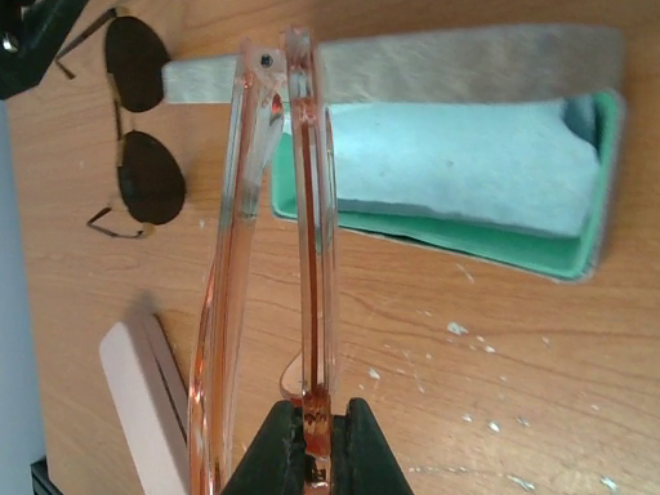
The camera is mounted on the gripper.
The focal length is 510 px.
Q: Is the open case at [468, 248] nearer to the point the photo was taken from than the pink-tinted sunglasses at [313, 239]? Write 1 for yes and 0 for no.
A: 0
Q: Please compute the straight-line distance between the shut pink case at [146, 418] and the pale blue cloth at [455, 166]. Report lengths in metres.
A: Approx. 0.302 m.
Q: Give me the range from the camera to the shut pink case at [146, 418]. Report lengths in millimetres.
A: Approx. 377 mm.
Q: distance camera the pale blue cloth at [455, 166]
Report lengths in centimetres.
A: Approx. 20.7 cm.
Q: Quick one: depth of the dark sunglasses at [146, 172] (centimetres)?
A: Approx. 32.1 cm.
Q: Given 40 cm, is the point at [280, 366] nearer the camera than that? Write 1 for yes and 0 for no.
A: 1
